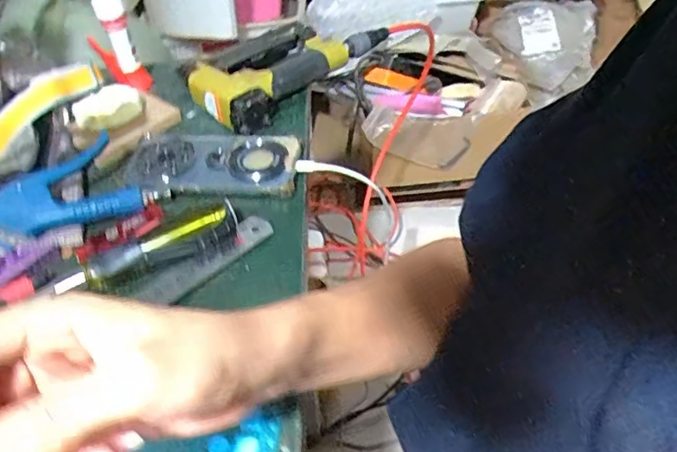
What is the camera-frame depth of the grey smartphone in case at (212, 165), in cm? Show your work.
Edges: (126, 165), (295, 167)
True span parallel to the image plane ≈ 16.1 cm
Span in pixels = √((295 - 126)² + (167 - 165)²) = 169 px
Focal length ≈ 530 px
Distance = focal length × true span / span in pixels = 530 × 16.1 / 169 = 50.5 cm
